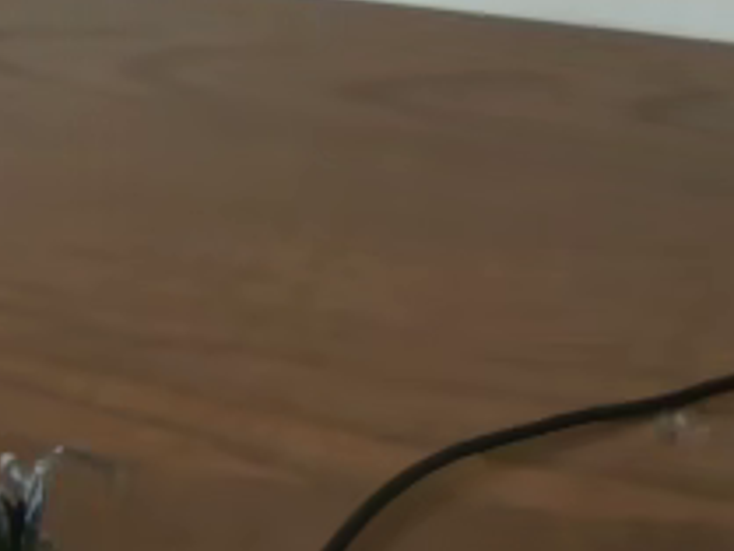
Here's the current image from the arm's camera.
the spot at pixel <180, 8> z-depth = 615 millimeters
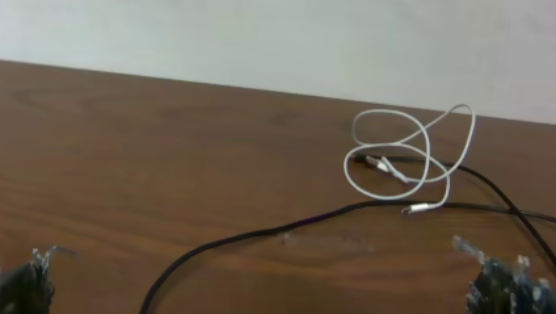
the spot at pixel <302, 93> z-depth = 624 millimeters
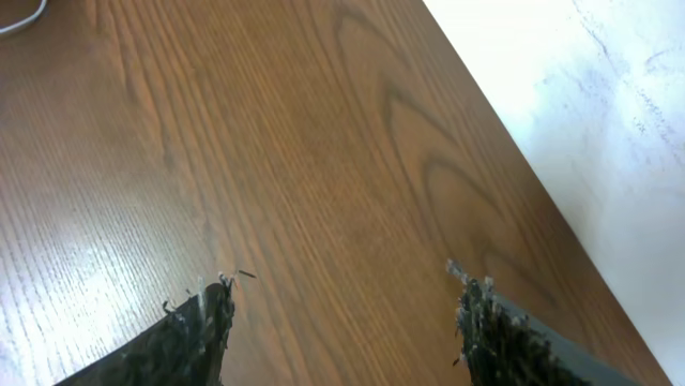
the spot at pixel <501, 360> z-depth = 75 millimeters
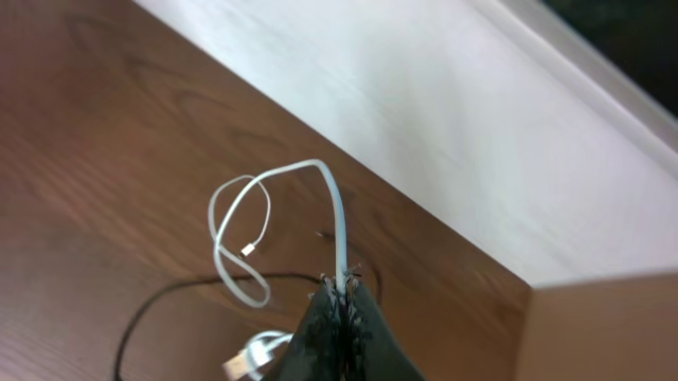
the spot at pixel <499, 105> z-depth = 448 millimeters
